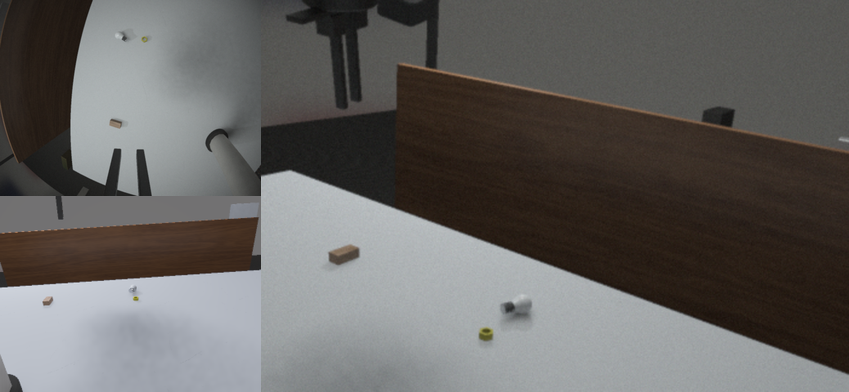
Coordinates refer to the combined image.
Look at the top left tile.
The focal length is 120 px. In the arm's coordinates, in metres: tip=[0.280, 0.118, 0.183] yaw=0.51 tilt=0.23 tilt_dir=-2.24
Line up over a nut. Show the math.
Nut: pixel (143, 37)
Spot straight below the gripper: (147, 99)
Offset right in the image ≈ -0.020 m
Offset up in the image ≈ 0.181 m
Image right, in the arm's axes = (cos(yaw), sin(yaw)) = (cos(0.51), sin(0.51)) = (0.873, 0.488)
Image up, in the arm's axes = (-sin(yaw), cos(yaw)) = (-0.488, 0.873)
Move = offset right × image right + offset up × image up = -0.020 × (0.873, 0.488) + 0.181 × (-0.488, 0.873) = (-0.106, 0.148) m
New position = tip + move = (0.280, 0.118) + (-0.106, 0.148) = (0.174, 0.266) m
Distance to move = √((-0.106)² + 0.148²) = 0.182 m
Already lined up (within 0.02 m)? 0.182 ≥ 0.02, so no
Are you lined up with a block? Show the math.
Block: pixel (115, 123)
Spot straight below the gripper: (147, 99)
Offset right in the image ≈ -0.097 m
Offset up in the image ≈ -0.089 m
Image right, in the arm's axes = (cos(yaw), sin(yaw)) = (cos(0.51), sin(0.51)) = (0.873, 0.488)
Image up, in the arm's axes = (-sin(yaw), cos(yaw)) = (-0.488, 0.873)
Move = offset right × image right + offset up × image up = -0.097 × (0.873, 0.488) + (-0.089) × (-0.488, 0.873) = (-0.041, -0.125) m
New position = tip + move = (0.280, 0.118) + (-0.041, -0.125) = (0.239, -0.007) m
Distance to move = √((-0.041)² + (-0.125)²) = 0.132 m
Lined up (within 0.02 m)? 0.132 ≥ 0.02, so no
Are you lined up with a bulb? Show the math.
Bulb: pixel (120, 36)
Spot straight below the gripper: (147, 99)
Offset right in the image ≈ -0.083 m
Offset up in the image ≈ 0.183 m
Image right, in the arm's axes = (cos(yaw), sin(yaw)) = (cos(0.51), sin(0.51)) = (0.873, 0.488)
Image up, in the arm's axes = (-sin(yaw), cos(yaw)) = (-0.488, 0.873)
Move = offset right × image right + offset up × image up = -0.083 × (0.873, 0.488) + 0.183 × (-0.488, 0.873) = (-0.162, 0.119) m
New position = tip + move = (0.280, 0.118) + (-0.162, 0.119) = (0.118, 0.237) m
Distance to move = √((-0.162)² + 0.119²) = 0.201 m
Lined up (within 0.02 m)? 0.201 ≥ 0.02, so no
